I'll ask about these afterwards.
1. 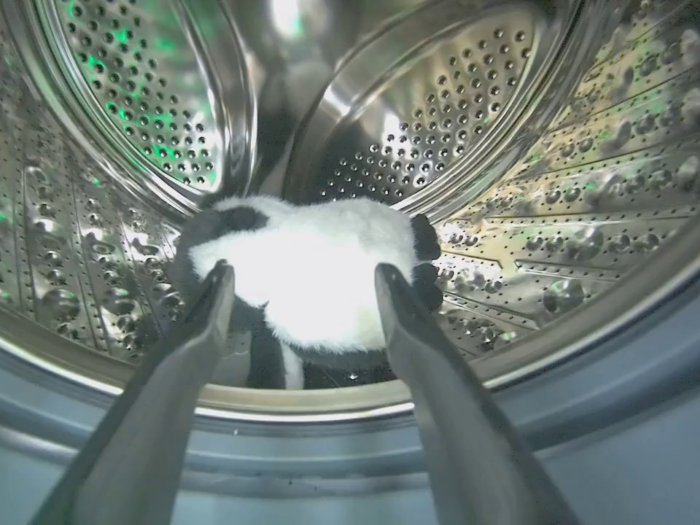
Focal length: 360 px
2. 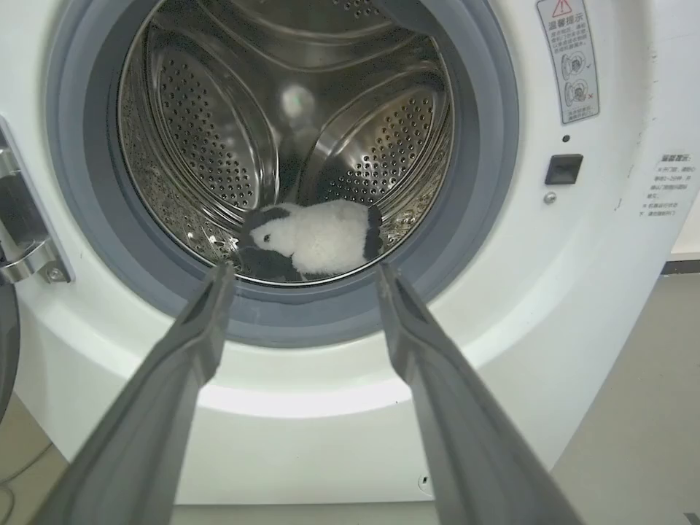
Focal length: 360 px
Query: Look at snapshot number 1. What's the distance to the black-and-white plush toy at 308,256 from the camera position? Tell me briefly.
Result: Maybe 254 millimetres.
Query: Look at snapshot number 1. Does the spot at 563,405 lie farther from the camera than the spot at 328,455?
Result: No.
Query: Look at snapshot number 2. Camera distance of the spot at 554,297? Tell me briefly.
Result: Around 317 millimetres.
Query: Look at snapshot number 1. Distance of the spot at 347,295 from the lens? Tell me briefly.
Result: Its depth is about 250 millimetres.
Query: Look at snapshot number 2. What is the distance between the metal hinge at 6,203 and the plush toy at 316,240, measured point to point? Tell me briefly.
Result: Somewhere around 348 millimetres.
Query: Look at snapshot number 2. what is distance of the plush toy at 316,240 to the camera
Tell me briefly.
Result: It's 517 millimetres away.
